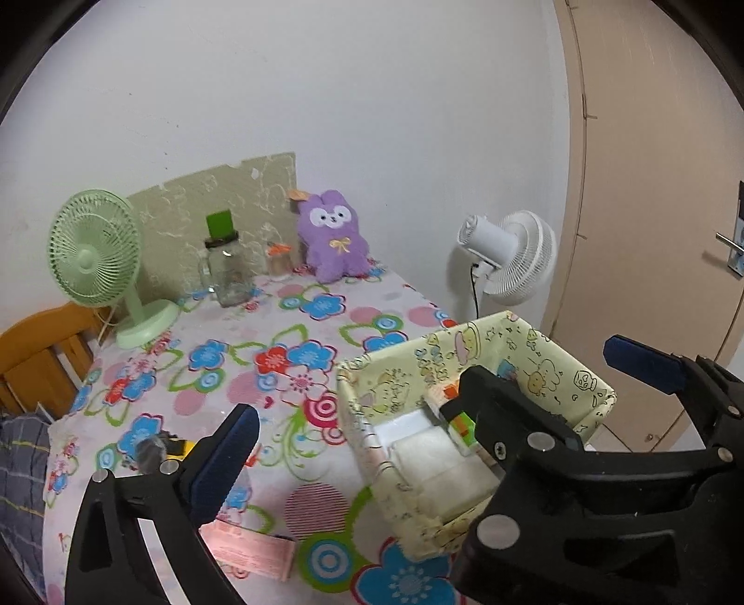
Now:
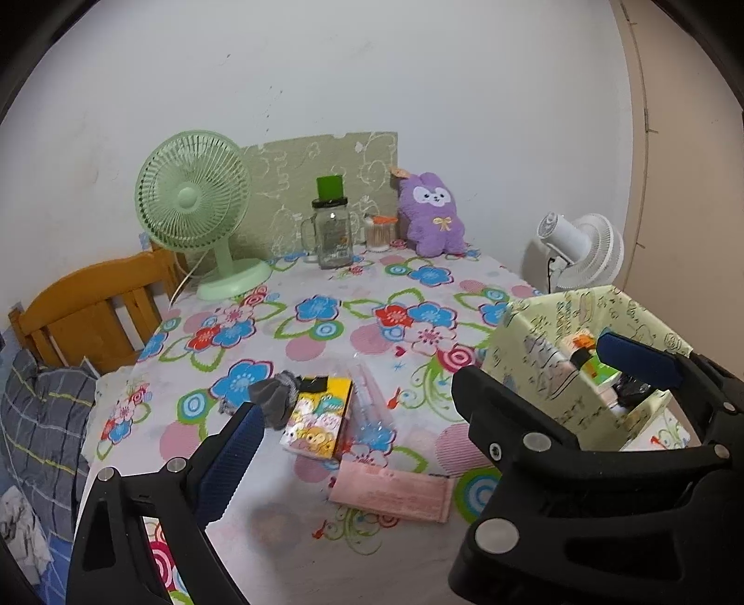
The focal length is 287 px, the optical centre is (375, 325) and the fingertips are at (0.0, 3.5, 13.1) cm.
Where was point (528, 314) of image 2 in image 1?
[372, 372]
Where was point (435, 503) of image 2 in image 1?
[275, 564]
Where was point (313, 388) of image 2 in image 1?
[175, 451]
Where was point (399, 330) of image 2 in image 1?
[272, 377]
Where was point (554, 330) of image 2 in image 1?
[420, 379]
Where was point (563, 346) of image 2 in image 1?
[430, 397]
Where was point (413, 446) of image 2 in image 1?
[264, 505]
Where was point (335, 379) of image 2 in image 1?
[189, 443]
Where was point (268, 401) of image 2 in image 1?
[146, 461]
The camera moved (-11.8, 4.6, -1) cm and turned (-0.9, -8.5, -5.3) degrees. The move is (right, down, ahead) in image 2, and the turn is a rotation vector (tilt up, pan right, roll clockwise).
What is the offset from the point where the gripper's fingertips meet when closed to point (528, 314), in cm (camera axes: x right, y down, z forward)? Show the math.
Same point in image 1: (372, 372)
Lens distortion: too large to triangulate
Estimated depth ~ 24.7 cm
Right of the camera ~ 14.8 cm
Down from the camera ~ -1.0 cm
Offset = (right, down, depth) - fingertips = (14.8, -1.0, 24.7) - (0.0, 3.5, 13.1) = (14.8, -4.5, 11.6) cm
Between the fingers? no
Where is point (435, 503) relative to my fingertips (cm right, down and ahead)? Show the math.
Same point in image 1: (275, 564)
Lens distortion: too large to triangulate
Estimated depth ~ 18.3 cm
Right of the camera ~ 4.5 cm
Down from the camera ~ 13.5 cm
Offset = (right, down, depth) - fingertips = (4.5, 13.5, 18.3) - (0.0, 3.5, 13.1) = (4.5, 10.0, 5.2) cm
Between the fingers? no
